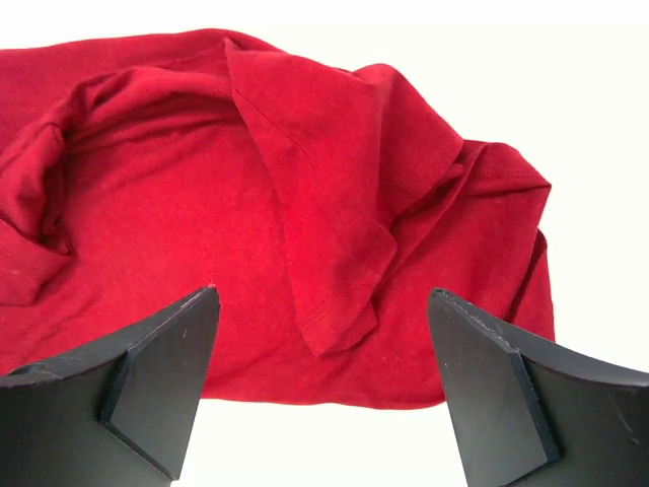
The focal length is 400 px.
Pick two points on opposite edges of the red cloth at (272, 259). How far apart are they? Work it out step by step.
True span ≈ 22.7 cm
Opposite edges: (265, 399), (283, 52)
Apparent span = √((283 − 265)² + (399 − 52)²) = 347 px
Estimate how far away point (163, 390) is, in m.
0.101
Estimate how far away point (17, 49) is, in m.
0.325
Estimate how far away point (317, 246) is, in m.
0.243
